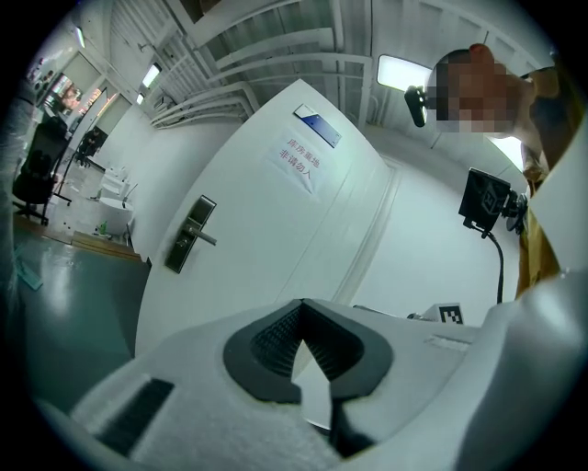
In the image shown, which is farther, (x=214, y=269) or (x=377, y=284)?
(x=377, y=284)

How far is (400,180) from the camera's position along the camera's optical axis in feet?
2.78

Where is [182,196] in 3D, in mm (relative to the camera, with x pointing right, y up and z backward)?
(-1452, 481, -1446)

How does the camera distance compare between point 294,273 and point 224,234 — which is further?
point 294,273

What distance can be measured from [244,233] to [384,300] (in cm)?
81.8

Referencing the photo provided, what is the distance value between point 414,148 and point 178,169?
2.98m

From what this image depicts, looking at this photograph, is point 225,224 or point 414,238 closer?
point 225,224

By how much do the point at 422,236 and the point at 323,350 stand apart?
100.3 cm

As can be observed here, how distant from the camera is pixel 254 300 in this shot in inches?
23.24

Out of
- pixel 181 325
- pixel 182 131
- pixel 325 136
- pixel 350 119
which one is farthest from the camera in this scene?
pixel 182 131

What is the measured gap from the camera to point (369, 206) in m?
0.80

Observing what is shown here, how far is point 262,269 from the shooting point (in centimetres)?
59.5

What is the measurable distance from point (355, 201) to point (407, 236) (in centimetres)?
41.1

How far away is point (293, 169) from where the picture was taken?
608mm

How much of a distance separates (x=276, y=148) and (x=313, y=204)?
317mm

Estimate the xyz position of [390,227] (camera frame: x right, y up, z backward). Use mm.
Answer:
(595, 41, -783)

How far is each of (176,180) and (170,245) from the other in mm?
1862

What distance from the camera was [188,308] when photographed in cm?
47.9

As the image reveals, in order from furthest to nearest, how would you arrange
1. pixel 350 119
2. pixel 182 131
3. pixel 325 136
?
1. pixel 182 131
2. pixel 350 119
3. pixel 325 136

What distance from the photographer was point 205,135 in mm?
1712

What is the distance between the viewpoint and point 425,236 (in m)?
0.69

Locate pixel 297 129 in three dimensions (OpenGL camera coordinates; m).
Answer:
(0.005, 0.521, -0.593)

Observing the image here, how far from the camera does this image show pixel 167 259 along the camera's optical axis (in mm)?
439
